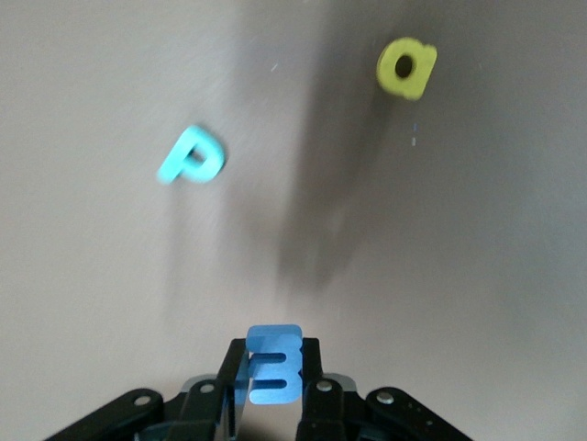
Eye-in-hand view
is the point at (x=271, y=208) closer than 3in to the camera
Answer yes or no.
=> No.
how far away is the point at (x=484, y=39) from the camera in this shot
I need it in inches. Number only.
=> 6.7
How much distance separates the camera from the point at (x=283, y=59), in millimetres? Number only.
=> 172
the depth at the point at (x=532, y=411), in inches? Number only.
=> 9.9
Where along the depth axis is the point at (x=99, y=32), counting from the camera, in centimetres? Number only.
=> 16.7
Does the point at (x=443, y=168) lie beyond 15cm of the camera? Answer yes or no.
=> Yes.
